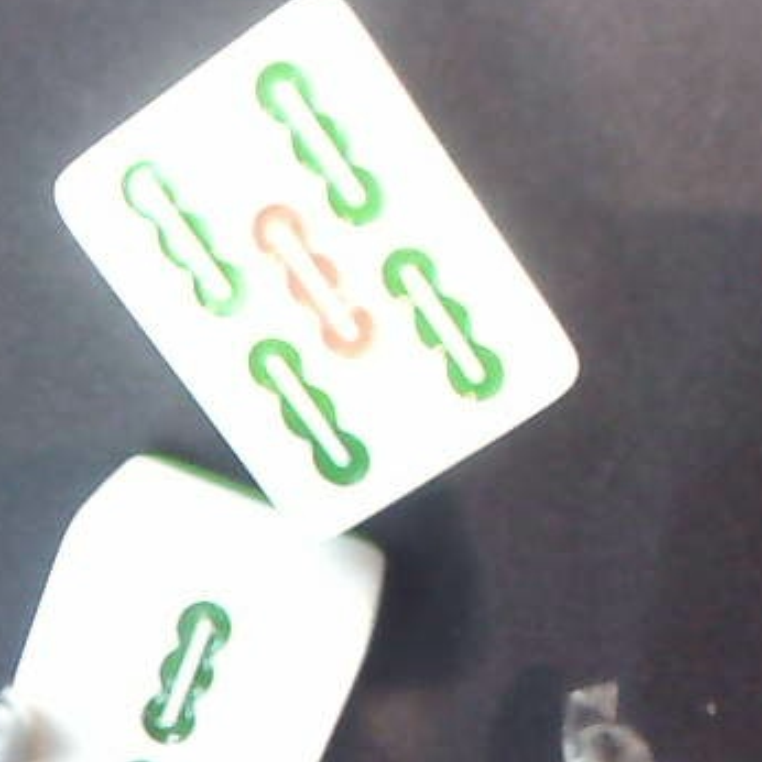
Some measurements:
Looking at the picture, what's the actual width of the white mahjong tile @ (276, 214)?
Edge to edge, the white mahjong tile @ (276, 214) spans 0.033 m.
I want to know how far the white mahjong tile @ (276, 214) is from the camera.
The white mahjong tile @ (276, 214) is at a depth of 0.093 m.
